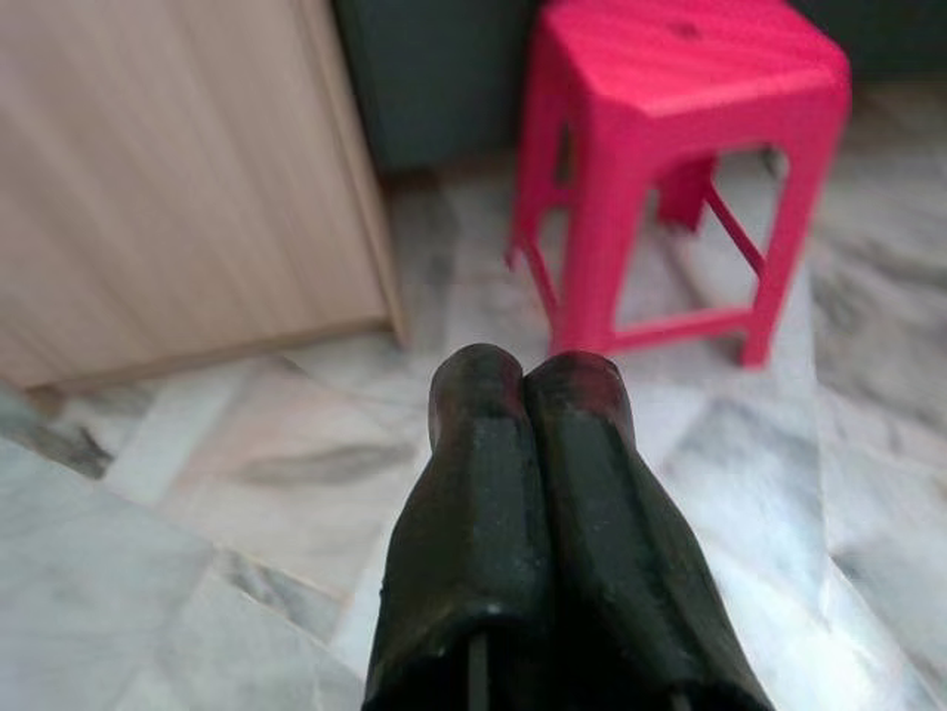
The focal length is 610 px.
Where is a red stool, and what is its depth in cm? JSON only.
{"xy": [659, 85], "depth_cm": 58.9}
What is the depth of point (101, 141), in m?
0.613
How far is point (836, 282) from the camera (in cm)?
99.9
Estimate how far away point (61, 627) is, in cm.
78.0
